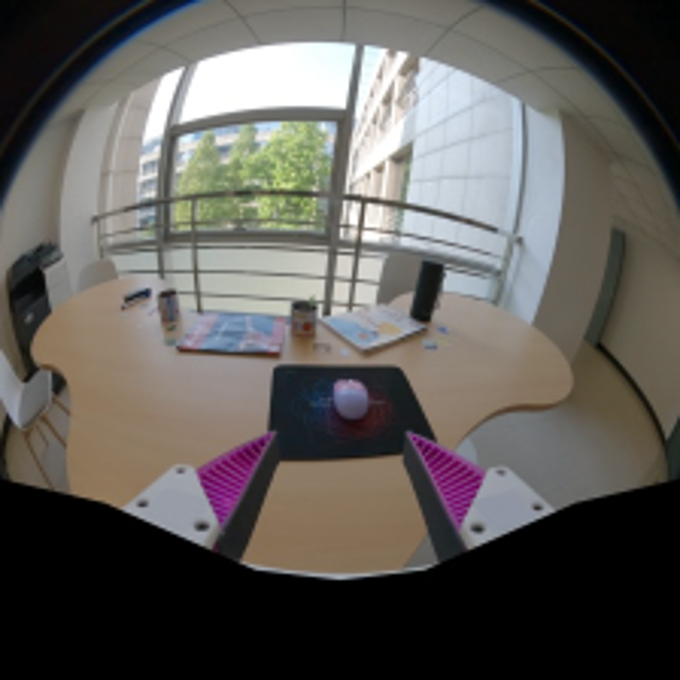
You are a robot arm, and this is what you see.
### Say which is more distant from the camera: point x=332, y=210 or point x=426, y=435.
Point x=332, y=210.

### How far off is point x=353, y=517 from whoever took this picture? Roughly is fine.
31 cm.

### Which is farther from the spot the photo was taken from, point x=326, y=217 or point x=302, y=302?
Point x=326, y=217.

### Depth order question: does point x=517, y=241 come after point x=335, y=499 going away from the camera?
Yes.

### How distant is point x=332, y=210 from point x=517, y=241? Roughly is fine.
156 cm.

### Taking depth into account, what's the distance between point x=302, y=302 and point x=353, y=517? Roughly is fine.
53 cm.

